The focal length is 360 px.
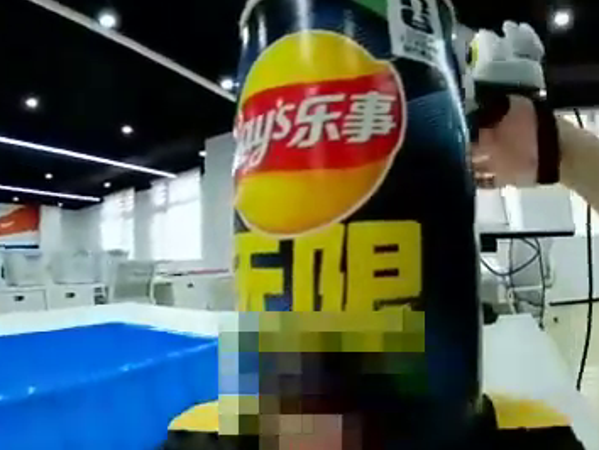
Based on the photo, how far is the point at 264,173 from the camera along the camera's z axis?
77 mm

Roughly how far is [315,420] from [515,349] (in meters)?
0.41

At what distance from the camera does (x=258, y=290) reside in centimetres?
7.6

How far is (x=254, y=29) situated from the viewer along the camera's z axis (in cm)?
8.7

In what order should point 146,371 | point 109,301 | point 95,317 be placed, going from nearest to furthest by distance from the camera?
point 146,371 → point 95,317 → point 109,301

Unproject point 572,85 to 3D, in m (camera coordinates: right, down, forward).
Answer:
(3.071, -1.681, 3.008)

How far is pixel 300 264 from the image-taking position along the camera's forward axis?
0.239 feet

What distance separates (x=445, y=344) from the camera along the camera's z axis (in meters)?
0.07

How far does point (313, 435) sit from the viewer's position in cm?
6.7

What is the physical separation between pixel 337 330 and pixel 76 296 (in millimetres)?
2638

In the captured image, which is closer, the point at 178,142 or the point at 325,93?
the point at 325,93

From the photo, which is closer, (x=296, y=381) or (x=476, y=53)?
(x=296, y=381)

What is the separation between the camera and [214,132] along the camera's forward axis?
4.81 m

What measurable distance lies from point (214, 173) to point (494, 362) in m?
4.79

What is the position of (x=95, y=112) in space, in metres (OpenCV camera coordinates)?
(-2.660, -1.387, 3.858)

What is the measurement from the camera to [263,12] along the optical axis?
0.280 ft

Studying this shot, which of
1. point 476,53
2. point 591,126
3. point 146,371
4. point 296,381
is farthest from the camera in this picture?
point 591,126

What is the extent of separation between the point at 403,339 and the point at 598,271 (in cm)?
469.8

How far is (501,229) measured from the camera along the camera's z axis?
64.6 centimetres

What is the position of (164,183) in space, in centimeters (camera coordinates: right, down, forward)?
(-231.5, -69.2, 577.4)

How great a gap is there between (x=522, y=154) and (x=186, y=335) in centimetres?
34.1

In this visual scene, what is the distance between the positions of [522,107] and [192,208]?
18.106 ft

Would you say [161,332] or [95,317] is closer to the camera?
[161,332]
